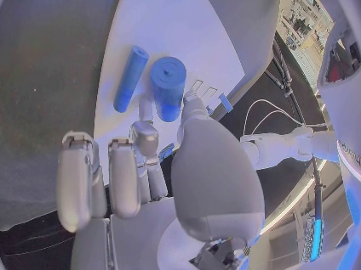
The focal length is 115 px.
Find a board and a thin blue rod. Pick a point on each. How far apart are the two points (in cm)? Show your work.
Board: at (182, 5), depth ≈ 6.9 cm
Thin blue rod: at (130, 78), depth ≈ 8.1 cm
Difference across the image ≈ 6.1 cm
Depth difference = 8.1 - 6.9 = 1.2 cm
Total distance = √(difference across the image² + depth difference²) = √(6.1² + 1.2²) = 6.2 cm
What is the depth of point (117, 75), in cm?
8.6
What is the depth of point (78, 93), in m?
0.08
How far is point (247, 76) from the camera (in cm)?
35.0
